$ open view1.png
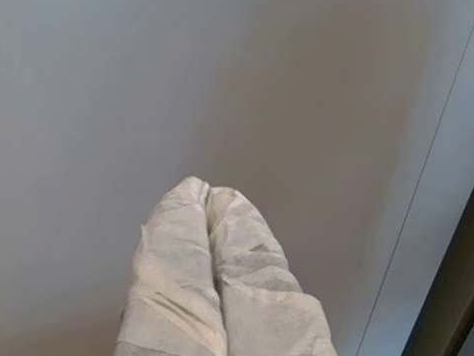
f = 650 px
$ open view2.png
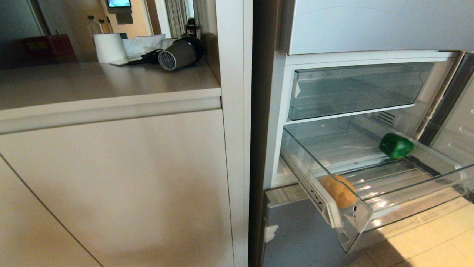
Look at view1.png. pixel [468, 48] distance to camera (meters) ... 0.50
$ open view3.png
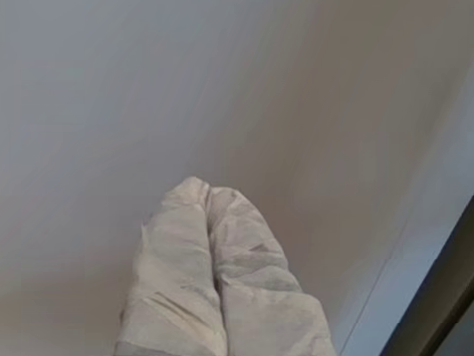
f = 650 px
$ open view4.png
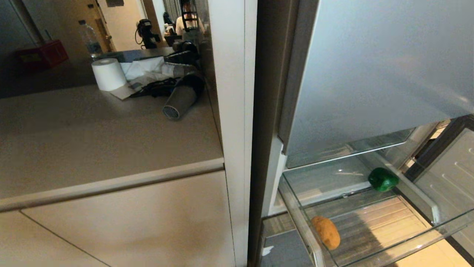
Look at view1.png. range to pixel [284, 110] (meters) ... 0.46
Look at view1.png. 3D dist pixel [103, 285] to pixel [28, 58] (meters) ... 0.20
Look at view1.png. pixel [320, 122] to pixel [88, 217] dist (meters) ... 0.18
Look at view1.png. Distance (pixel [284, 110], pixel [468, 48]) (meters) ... 0.15
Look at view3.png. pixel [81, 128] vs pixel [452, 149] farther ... pixel [452, 149]
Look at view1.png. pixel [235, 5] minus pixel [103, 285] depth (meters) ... -0.09
